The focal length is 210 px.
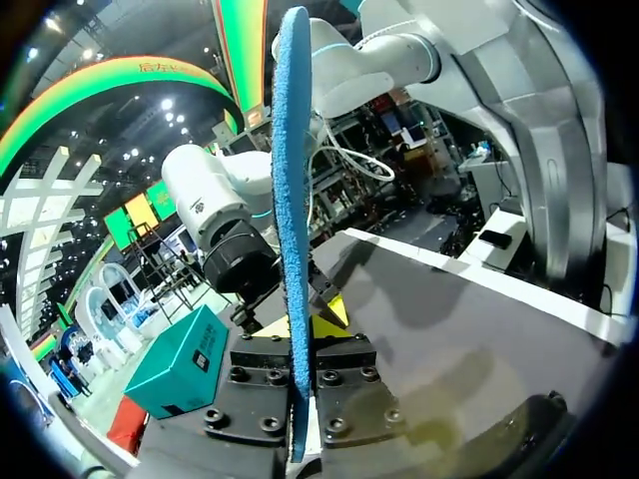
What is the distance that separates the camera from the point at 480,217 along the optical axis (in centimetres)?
139.8

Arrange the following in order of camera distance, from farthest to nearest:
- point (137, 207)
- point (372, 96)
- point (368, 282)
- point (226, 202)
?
point (137, 207) > point (368, 282) > point (372, 96) > point (226, 202)

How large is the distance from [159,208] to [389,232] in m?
6.81

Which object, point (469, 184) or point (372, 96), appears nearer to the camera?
point (372, 96)

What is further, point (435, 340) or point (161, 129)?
point (161, 129)

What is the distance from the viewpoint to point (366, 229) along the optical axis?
9.508ft

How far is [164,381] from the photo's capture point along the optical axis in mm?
318

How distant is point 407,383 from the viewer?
224 millimetres

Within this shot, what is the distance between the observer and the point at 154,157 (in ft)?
15.71

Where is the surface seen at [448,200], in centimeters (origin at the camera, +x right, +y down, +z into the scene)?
(154.2, -43.9, 200.8)

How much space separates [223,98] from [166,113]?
5.400ft

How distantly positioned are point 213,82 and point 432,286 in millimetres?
5995

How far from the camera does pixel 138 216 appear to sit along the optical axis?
496.2 centimetres

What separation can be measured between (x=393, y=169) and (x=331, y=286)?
8.985ft

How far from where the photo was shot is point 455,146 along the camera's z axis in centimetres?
150.0

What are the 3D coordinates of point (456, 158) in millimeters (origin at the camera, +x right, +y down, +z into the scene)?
(1394, -780, 1587)

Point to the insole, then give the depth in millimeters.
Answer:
(293, 200), 64 millimeters

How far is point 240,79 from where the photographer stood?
4.14 metres
